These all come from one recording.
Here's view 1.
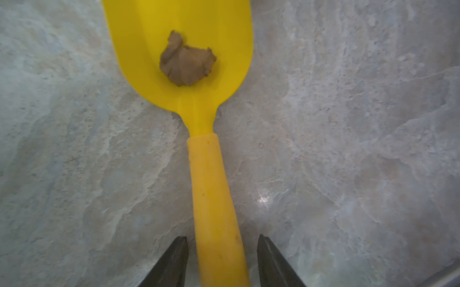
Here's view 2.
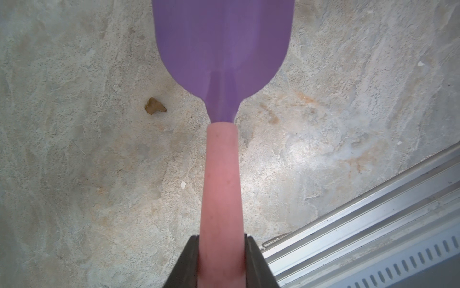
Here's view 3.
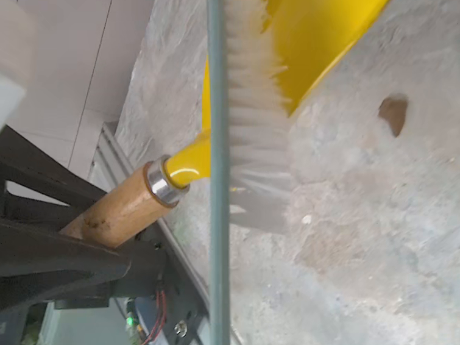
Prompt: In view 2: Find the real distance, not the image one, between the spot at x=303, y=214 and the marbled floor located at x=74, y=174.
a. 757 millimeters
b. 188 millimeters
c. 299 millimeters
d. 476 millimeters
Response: c. 299 millimeters

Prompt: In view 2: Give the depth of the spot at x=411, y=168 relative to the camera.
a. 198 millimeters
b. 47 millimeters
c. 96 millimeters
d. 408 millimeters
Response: a. 198 millimeters

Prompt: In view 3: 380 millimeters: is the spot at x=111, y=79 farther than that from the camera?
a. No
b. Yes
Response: b. Yes

